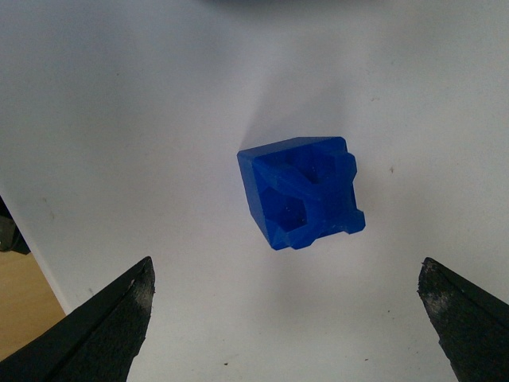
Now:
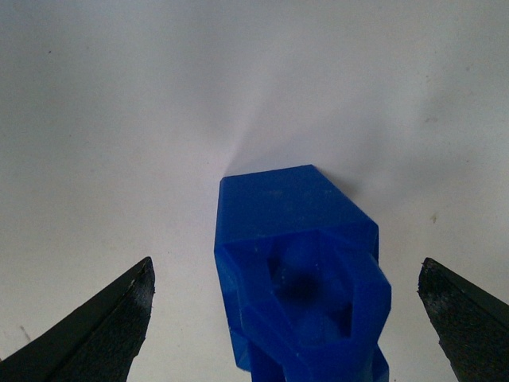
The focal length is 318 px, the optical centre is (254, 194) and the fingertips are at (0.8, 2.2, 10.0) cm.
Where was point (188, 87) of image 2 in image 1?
[210, 90]
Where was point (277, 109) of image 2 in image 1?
[272, 100]
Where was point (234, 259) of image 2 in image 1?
[264, 163]
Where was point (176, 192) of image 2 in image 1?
[206, 165]
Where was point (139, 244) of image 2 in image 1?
[180, 209]
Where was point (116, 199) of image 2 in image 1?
[162, 174]
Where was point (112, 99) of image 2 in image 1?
[158, 101]
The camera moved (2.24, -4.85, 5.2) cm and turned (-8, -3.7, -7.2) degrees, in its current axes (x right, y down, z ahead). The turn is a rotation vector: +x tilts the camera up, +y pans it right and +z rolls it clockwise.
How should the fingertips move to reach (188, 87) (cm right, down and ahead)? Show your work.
Match in image 1: (210, 90)
Lens distortion: small
Corrected for the turn = (210, 90) rotated by (8, 3.7, 7.2) degrees = (246, 35)
Disparity in x = 246 - 188 = 58 px
Pixels from centre = 246 - 254 = -8 px
Depth = (focal length * move right - pixels from centre * move ahead) / disparity = (318 * 2.24 - (-8) * 5.2) / 58 = (712.32 - (-41.6)) / 58 = 753.92 / 58 = 13.0 cm
Right of the camera = (x - centre x) * depth / focal length = (188 - 254) * 13.0 / 318 = -2.7 cm
Down from the camera = (y - centre y) * depth / focal length = (87 - 194) * 13.0 / 318 = -4.4 cm
Offset = (right, down, depth) - fingertips = (-2.7, -4.4, 13.0) - (0.8, 2.2, 10.0) = (-3.5, -6.6, 3.0) cm
Between the fingers? no
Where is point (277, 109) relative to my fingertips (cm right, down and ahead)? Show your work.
Match in image 1: (272, 100)
Lens distortion: small
Corrected for the turn = (272, 100) rotated by (8, 3.7, 7.2) degrees = (309, 53)
Disparity in y = 53 - 109 = -56 px
Pixels from centre = 53 - 194 = -141 px
Depth = (focal length * move down - pixels from centre * move ahead) / disparity = (318 * (-4.85) - (-141) * 5.2) / (-56) = (-1542.3 - (-733.2)) / (-56) = -809.1 / (-56) = 14.4 cm
Right of the camera = (x - centre x) * depth / focal length = (277 - 254) * 14.4 / 318 = 1.0 cm
Down from the camera = (y - centre y) * depth / focal length = (109 - 194) * 14.4 / 318 = -3.8 cm
Offset = (right, down, depth) - fingertips = (1.0, -3.8, 14.4) - (0.8, 2.2, 10.0) = (0.2, -6.0, 4.4) cm
Between the fingers? no
